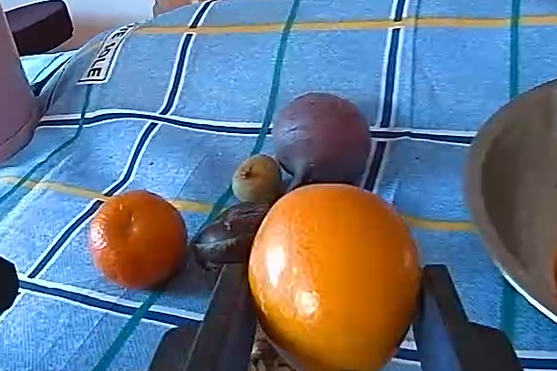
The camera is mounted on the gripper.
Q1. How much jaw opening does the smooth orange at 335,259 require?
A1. Best guess: 0.035 meters.

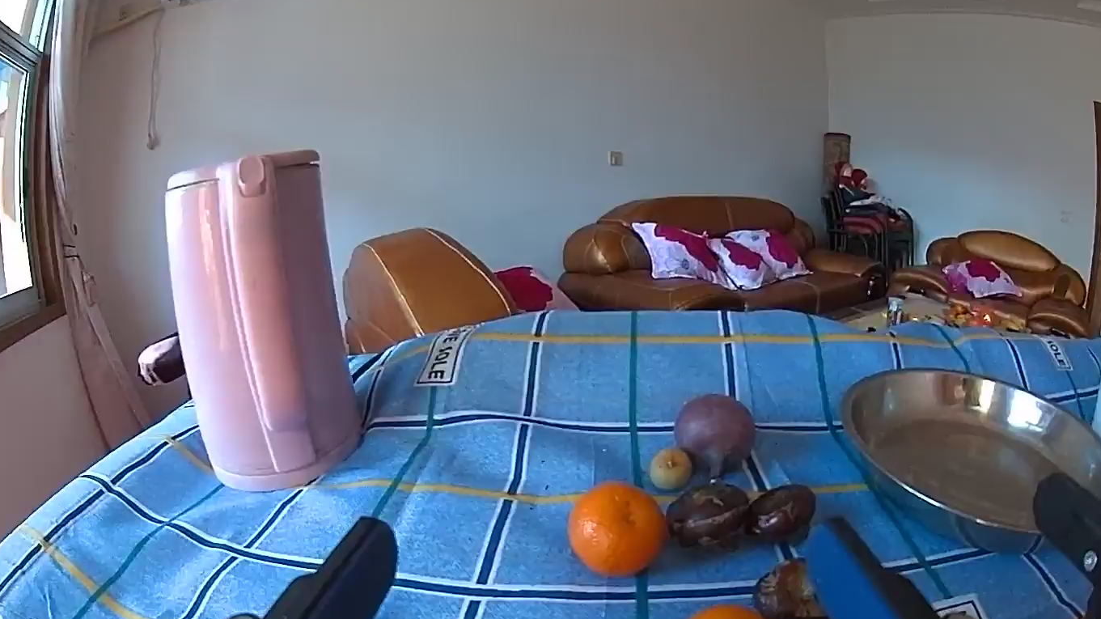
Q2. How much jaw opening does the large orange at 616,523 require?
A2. Best guess: 0.046 meters.

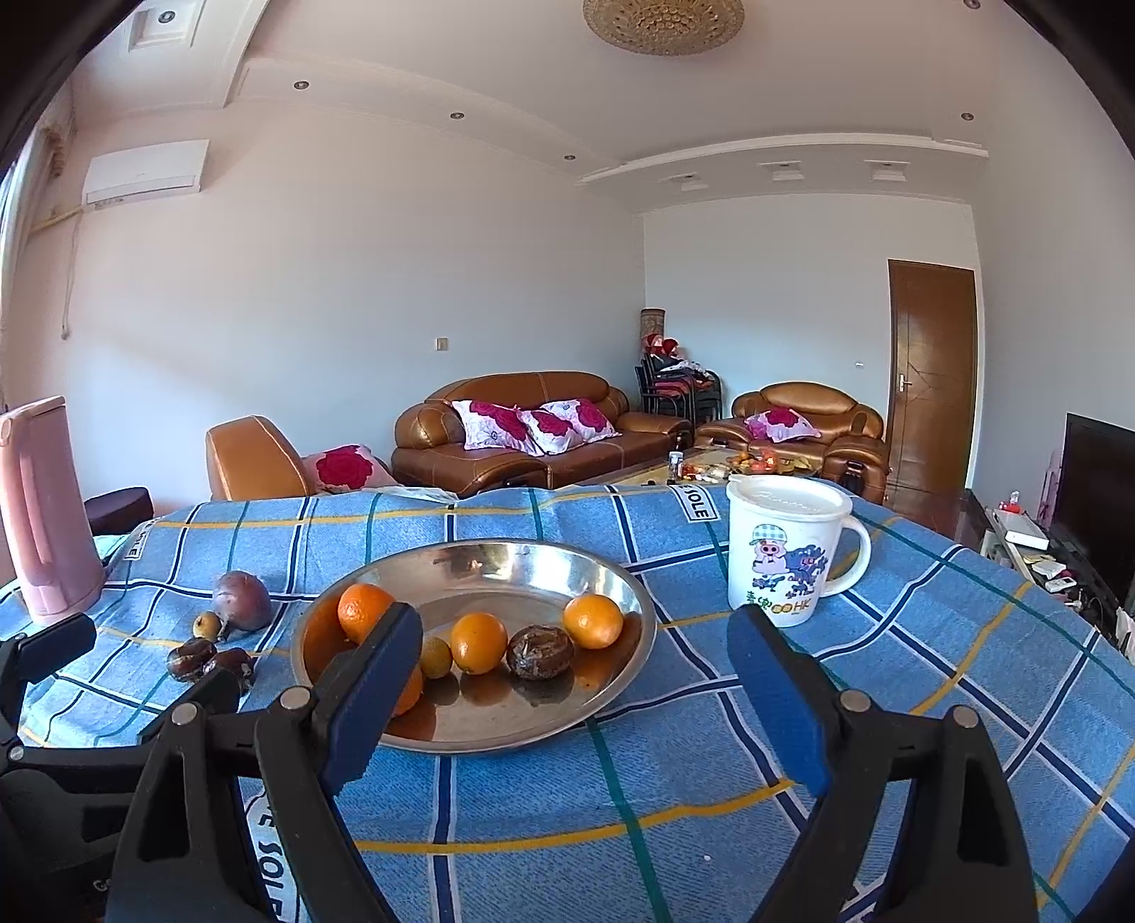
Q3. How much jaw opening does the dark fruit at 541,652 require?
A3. Best guess: 0.042 meters.

